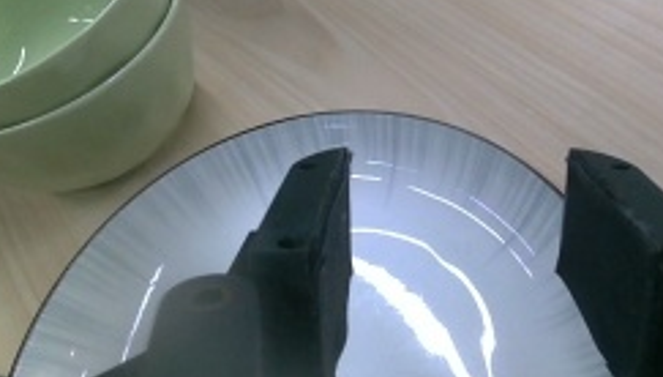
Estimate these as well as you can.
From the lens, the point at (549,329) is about 7 in away.
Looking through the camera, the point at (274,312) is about 3 in away.
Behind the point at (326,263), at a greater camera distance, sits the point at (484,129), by 7 in.
